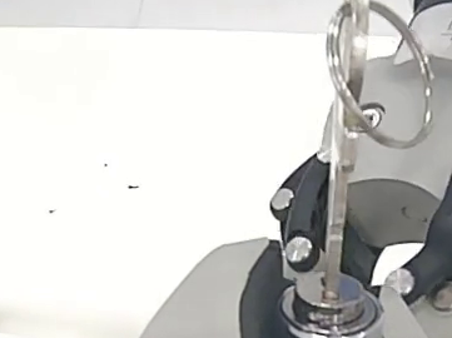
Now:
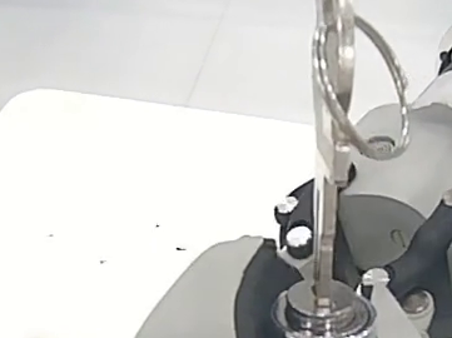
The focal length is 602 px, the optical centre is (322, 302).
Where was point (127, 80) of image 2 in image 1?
[70, 4]
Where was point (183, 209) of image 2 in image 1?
[132, 143]
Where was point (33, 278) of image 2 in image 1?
out of view
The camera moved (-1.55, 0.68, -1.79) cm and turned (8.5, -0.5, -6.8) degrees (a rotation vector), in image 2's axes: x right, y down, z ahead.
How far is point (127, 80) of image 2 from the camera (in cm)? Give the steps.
Same point in image 1: (70, 4)
Lens distortion: too large to triangulate
Estimated depth ≈ 171.8 cm
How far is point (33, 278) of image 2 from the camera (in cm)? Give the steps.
Same point in image 1: out of view, so can't triangulate
Estimated depth ≈ 40.1 cm
